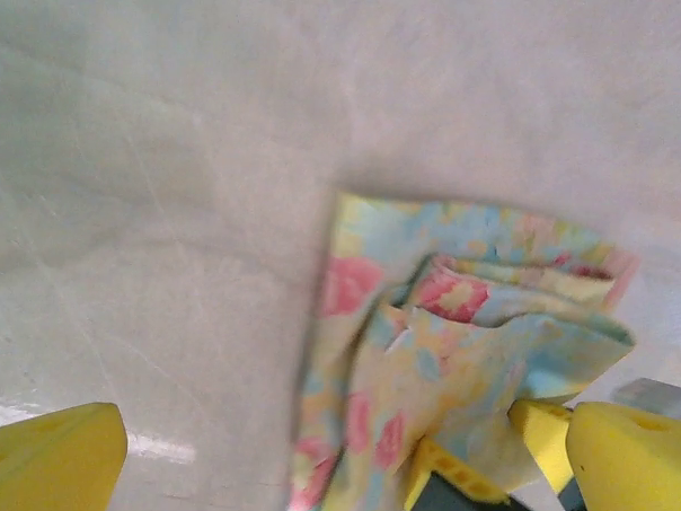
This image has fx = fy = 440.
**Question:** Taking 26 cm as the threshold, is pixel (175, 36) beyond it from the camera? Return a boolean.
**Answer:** false

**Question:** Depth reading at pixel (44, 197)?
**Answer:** 12.7 cm

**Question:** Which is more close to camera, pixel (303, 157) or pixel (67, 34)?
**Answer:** pixel (67, 34)

